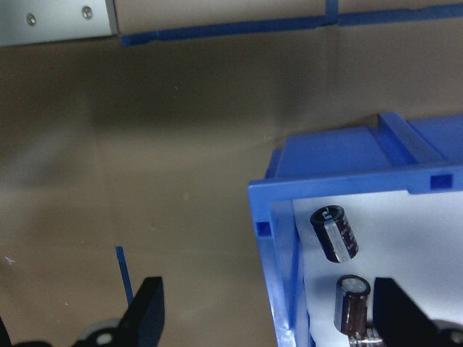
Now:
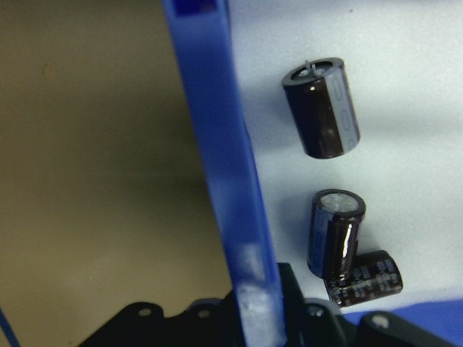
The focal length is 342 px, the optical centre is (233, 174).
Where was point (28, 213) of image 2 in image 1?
[166, 274]
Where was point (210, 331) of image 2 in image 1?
on the gripper
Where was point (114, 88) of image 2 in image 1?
[222, 205]
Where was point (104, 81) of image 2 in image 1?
[217, 201]
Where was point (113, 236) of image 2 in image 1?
[216, 292]
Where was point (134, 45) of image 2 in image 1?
[235, 183]
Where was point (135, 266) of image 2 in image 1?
[230, 313]
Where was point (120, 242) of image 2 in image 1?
[220, 296]
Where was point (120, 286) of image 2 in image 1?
[219, 326]
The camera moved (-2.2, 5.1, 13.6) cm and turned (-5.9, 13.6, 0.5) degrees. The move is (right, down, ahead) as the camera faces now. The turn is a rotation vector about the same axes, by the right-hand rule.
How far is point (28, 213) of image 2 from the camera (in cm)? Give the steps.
Match in image 1: (166, 274)
Lens distortion: small
Without the rotation = (166, 274) rotated by (5.9, -13.6, -0.5) degrees = (80, 244)
Disparity in x = 80 − 28 = 52 px
Pixels from centre = 80 − 233 = -153 px
Depth = (focal length × move right − pixels from centre × move ahead) ÷ disparity = (342 × (-2.2) − (-153) × 13.6) ÷ 52 = (-752.4 − (-2080.8)) ÷ 52 = 1328.4 ÷ 52 = 25.5 cm
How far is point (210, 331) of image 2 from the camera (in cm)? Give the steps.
Match in image 1: it moves with the camera, so can't triangulate
Depth by eye ≈ 10.2 cm
